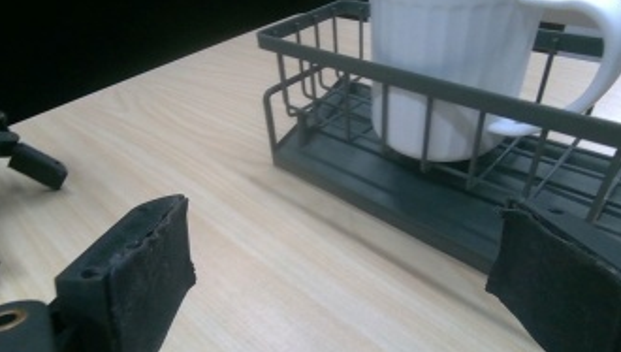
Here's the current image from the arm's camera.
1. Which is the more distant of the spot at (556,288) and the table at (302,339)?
The table at (302,339)
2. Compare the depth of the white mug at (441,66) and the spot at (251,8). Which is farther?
The spot at (251,8)
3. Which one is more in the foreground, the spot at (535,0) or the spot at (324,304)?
The spot at (535,0)
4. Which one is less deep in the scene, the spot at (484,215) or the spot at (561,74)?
The spot at (484,215)
